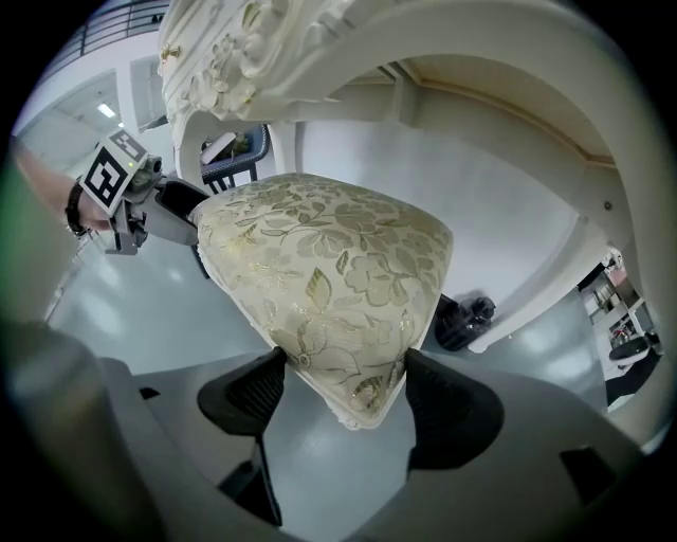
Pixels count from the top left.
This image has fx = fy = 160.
Ranking the spot at [234, 233] and the spot at [408, 128] by depth, the farther comes out as the spot at [408, 128].
Out of the spot at [380, 399] and the spot at [347, 238], the one further from the camera is the spot at [347, 238].
The 3D distance between the spot at [234, 233] and the spot at [347, 238] comes to 9.2cm.
Of the spot at [284, 233] and the spot at [465, 160], the more remote from the camera is the spot at [465, 160].
The distance separating the spot at [380, 399] and the spot at [408, 128] is roughly 50.2cm.
The distance from the camera to the spot at [276, 220] comes out to 12.1cm.
